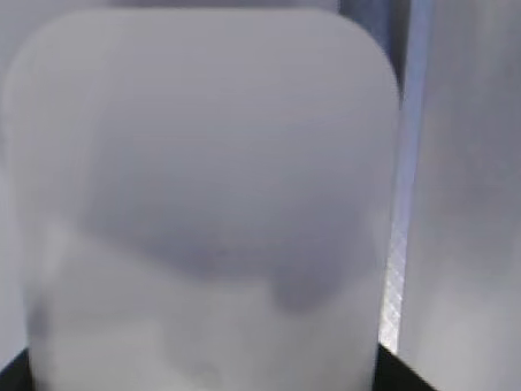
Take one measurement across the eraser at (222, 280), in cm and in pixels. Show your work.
Actual span ≈ 5.9 cm
Endpoints: (25, 280), (382, 280)
Span in pixels = 382 − 25 = 357 px
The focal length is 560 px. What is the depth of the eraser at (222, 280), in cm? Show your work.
Distance = focal length × actual span / span in pixels = 560 × 5.9 / 357 = 9.3 cm
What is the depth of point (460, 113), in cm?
14.2
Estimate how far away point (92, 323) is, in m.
0.095
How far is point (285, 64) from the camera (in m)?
0.084
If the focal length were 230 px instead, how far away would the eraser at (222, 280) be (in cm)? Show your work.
Distance = focal length × actual span / span in pixels = 230 × 5.9 / 357 = 3.8 cm
